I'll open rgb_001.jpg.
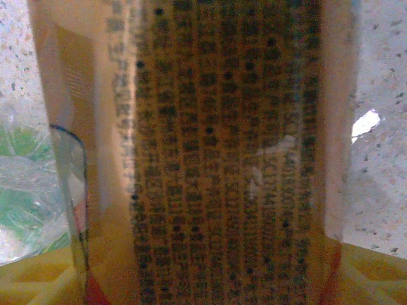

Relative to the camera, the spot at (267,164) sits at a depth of 2.2in.
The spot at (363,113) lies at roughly 3.4in from the camera.
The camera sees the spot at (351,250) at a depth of 2.9in.
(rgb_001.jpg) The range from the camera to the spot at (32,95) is 4.5in.
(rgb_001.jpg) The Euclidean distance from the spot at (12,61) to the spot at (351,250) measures 6.0in.
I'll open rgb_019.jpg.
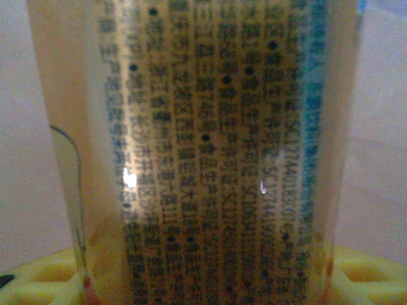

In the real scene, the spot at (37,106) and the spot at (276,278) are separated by 15.1in, point to point.
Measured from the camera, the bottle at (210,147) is 2.2in away.
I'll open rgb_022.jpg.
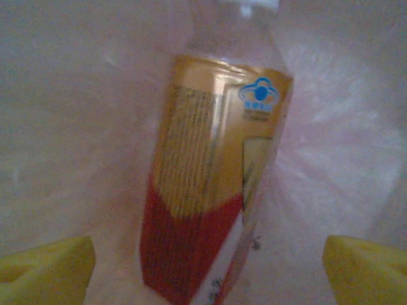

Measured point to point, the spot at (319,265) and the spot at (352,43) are 7.0in apart.
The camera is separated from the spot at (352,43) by 7.4in.
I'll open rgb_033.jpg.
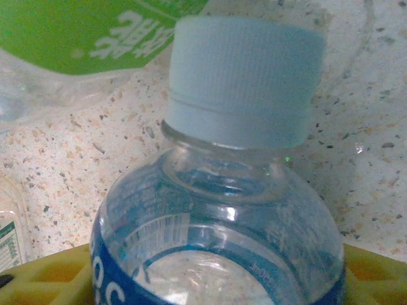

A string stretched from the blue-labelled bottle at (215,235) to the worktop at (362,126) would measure 2.3in.
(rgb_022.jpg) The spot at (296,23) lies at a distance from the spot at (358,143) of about 4.1in.
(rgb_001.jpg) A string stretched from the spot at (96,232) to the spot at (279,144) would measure 1.9in.
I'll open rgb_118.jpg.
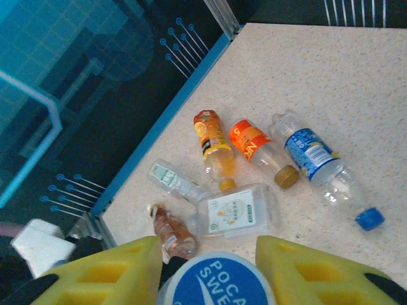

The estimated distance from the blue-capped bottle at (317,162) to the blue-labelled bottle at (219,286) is 13.5in.
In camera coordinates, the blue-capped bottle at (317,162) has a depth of 14.4in.
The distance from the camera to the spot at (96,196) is 29.9in.
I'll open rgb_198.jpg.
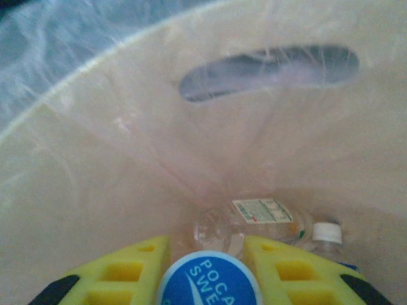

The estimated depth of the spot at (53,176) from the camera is 4.3in.
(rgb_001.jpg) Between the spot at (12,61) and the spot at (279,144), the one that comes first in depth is the spot at (279,144).
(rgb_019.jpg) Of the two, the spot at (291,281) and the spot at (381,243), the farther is the spot at (381,243).
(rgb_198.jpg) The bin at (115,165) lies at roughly 5.2in from the camera.
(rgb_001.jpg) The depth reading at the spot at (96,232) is 2.3in.
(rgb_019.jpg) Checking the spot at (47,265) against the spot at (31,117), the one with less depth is the spot at (47,265).
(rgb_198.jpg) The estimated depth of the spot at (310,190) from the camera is 8.3in.
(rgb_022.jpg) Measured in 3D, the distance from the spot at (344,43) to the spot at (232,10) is 3.5in.
